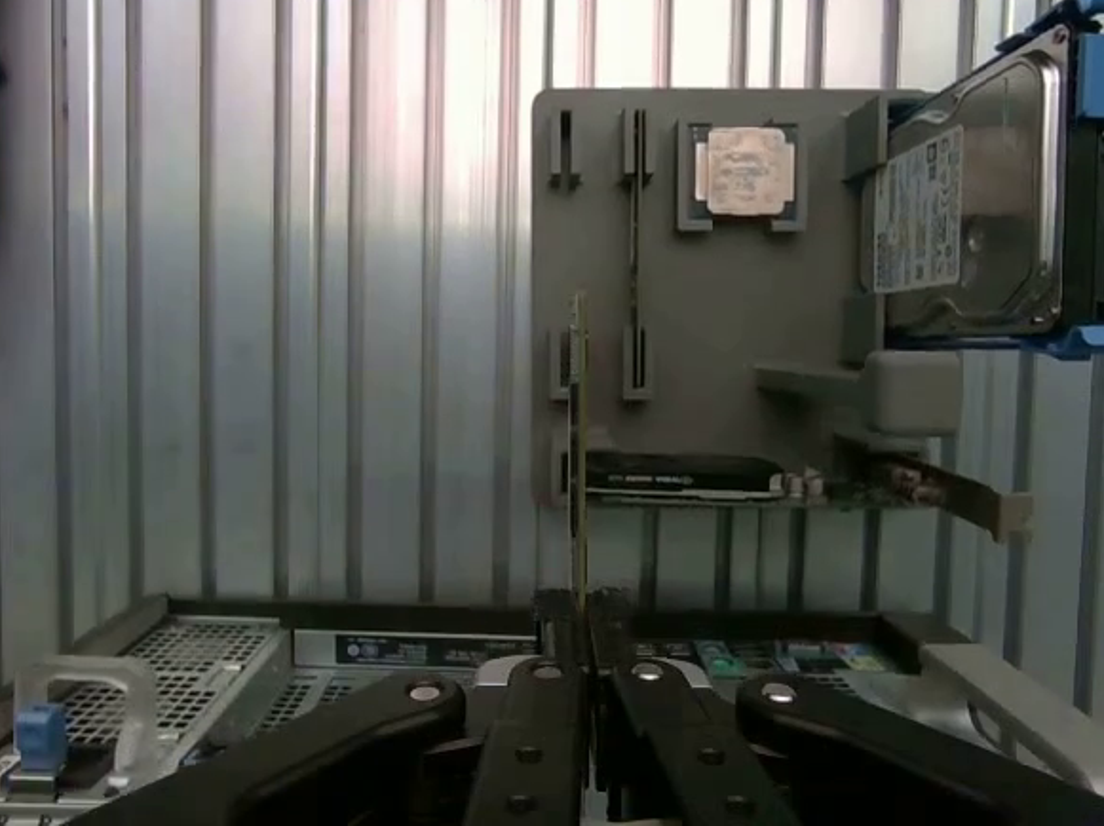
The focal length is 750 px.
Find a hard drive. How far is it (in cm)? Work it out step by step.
Pixel: (992, 200)
Endpoints: (989, 63), (989, 337)
Size in pixels = 337 - 63 = 274 px
Physical size: about 10.2 cm
Depth = focal length * physical size / size in pixels = 750 * 10.2 / 274 = 27.9 cm
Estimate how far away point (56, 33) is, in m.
0.390
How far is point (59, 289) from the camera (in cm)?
39.5
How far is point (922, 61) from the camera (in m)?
0.387
